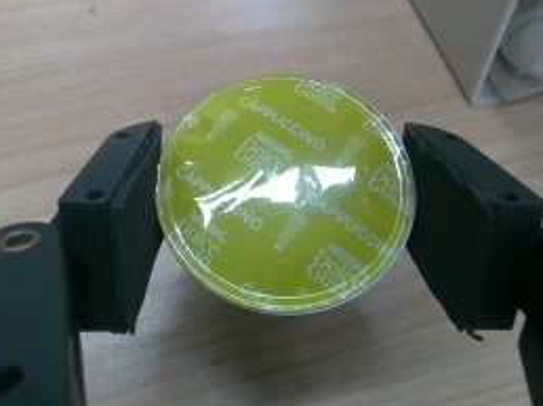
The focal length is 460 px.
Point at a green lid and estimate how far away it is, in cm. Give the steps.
Pixel: (285, 188)
Edge pixels: (158, 194), (413, 194)
Apparent size = 413 - 158 = 255 px
True size ≈ 4.9 cm
Depth = focal length * true size / apparent size = 460 * 4.9 / 255 = 8.8 cm
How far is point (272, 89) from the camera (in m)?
0.093
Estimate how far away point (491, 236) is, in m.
0.072
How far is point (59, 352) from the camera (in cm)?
5.1
